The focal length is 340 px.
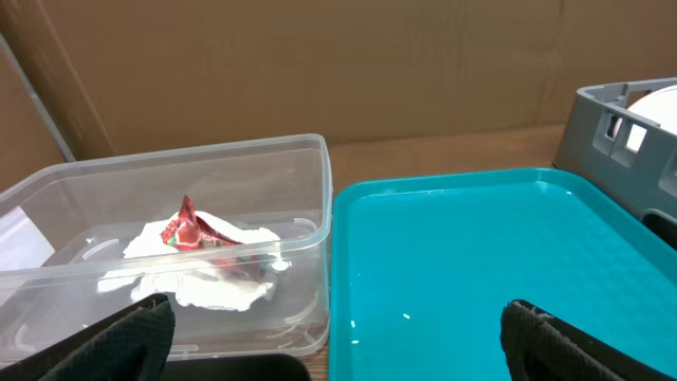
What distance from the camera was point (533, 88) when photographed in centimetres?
56.2

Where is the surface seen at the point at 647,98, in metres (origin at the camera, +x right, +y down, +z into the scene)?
(0.344, -0.104, 0.380)

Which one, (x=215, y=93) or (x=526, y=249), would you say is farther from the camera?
(x=215, y=93)

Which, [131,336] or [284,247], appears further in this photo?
[284,247]

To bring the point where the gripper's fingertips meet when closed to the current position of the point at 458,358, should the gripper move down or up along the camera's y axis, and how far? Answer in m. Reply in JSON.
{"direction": "down", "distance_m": 0.087}

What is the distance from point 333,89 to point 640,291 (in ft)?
1.51

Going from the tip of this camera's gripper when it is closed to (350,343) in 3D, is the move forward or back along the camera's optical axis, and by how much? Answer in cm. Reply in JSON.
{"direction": "forward", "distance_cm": 17.1}

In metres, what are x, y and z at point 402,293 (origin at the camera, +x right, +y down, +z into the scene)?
(0.055, 0.090, 0.305)

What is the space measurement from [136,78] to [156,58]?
0.05m

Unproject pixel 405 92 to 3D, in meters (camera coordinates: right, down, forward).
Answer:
(0.108, -0.164, 0.568)

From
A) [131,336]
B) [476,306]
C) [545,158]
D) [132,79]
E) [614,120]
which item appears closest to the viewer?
[131,336]

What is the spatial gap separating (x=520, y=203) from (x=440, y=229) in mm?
110

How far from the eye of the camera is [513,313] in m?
0.09

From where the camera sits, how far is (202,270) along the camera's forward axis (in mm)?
248

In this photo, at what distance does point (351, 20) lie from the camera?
512 millimetres

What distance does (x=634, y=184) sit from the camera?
350 millimetres

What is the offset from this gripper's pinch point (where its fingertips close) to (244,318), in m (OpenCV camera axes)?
(-0.073, 0.064, 0.169)

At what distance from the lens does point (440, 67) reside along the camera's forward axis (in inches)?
21.48

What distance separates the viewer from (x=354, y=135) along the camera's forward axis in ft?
2.00

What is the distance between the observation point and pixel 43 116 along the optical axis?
1.998 ft

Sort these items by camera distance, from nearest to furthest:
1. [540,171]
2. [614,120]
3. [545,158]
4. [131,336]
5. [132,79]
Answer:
[131,336] → [614,120] → [540,171] → [545,158] → [132,79]

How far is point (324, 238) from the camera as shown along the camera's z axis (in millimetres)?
226

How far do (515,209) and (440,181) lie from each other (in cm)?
9.4

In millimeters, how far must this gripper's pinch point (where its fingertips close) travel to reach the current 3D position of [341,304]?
209

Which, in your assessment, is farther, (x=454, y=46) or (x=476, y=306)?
(x=454, y=46)

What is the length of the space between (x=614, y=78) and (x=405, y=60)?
344mm

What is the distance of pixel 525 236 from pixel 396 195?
0.15 metres
